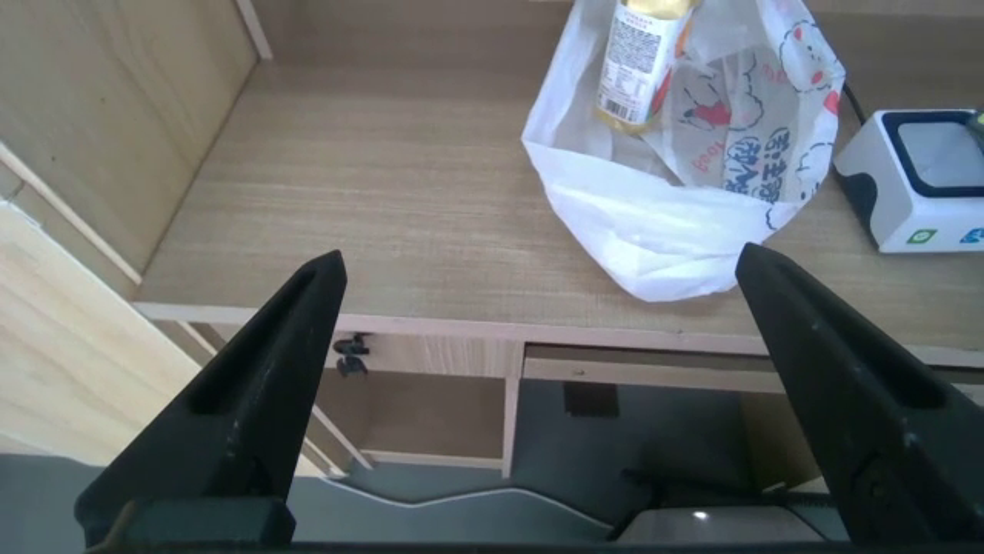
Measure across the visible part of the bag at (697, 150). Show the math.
Physical size ≈ 23.1 cm
Edge pixels: (528, 150), (831, 150)
Size in the image = 831 − 528 = 303 px
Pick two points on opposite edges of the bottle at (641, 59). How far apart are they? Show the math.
Physical size ≈ 5.9 cm
Edge pixels: (607, 48), (670, 69)
Size in the image = √((670 − 607)² + (69 − 48)²) = 66 px
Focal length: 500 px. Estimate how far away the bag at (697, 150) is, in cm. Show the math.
Depth = focal length × physical size / size in the image = 500 × 23.1 / 303 = 38.1 cm
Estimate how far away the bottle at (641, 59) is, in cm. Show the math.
Depth = focal length × physical size / size in the image = 500 × 5.9 / 66 = 44.7 cm
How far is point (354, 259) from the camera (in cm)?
42.0
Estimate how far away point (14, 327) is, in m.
0.450
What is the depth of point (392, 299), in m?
0.399
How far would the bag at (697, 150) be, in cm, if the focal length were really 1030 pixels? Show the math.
Depth = focal length × physical size / size in the image = 1030 × 23.1 / 303 = 78.5 cm
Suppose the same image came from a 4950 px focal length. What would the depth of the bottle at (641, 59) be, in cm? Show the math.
Depth = focal length × physical size / size in the image = 4950 × 5.9 / 66 = 442.5 cm
